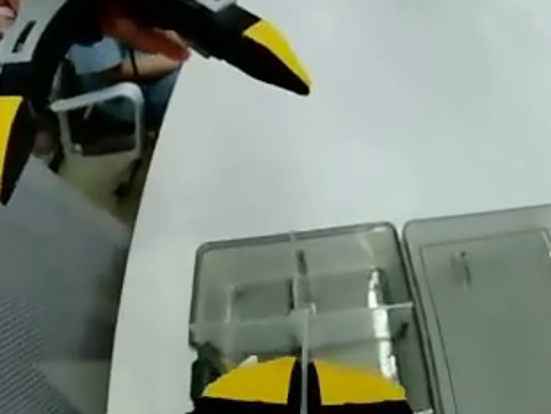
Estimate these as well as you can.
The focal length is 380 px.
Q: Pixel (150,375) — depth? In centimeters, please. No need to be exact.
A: 22 centimeters
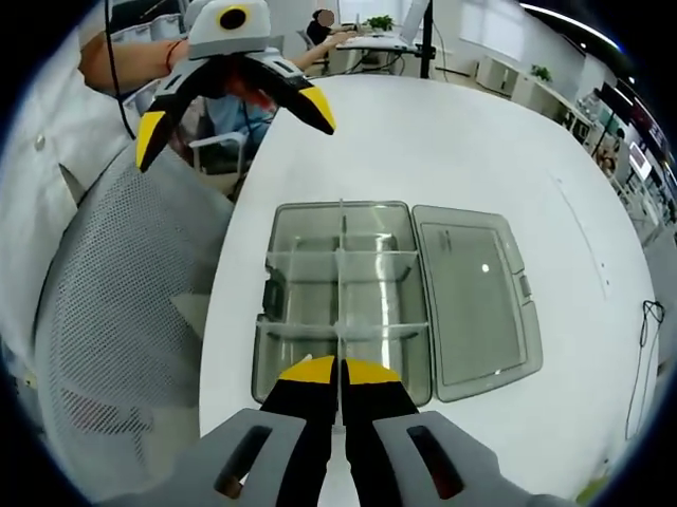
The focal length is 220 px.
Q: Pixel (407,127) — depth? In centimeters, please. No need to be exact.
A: 33 centimeters
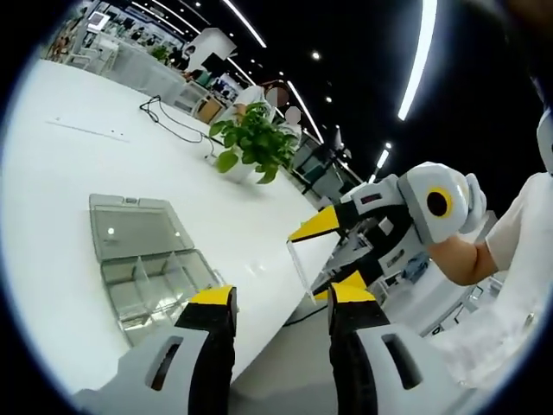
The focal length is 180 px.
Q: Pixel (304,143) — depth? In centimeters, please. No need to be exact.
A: 483 centimeters
